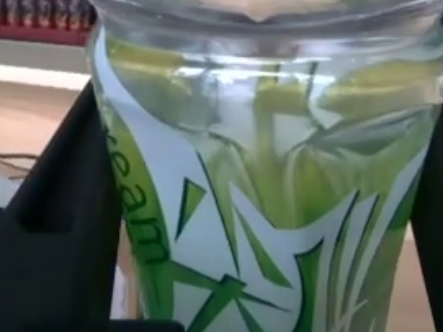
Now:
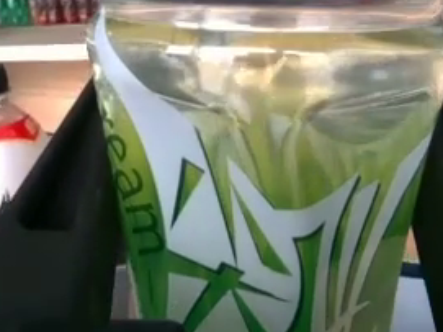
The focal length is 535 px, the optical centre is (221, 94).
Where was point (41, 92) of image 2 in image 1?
out of view
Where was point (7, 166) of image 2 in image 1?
out of view
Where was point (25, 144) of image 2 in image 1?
out of view
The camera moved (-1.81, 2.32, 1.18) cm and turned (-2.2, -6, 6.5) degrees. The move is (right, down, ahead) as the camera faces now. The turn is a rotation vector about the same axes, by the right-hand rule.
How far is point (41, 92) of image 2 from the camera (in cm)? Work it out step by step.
Same point in image 1: out of view, so can't triangulate
Depth by eye ≈ 78.3 cm
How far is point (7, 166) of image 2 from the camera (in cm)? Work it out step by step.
Same point in image 1: out of view, so can't triangulate
Depth by eye ≈ 30.1 cm
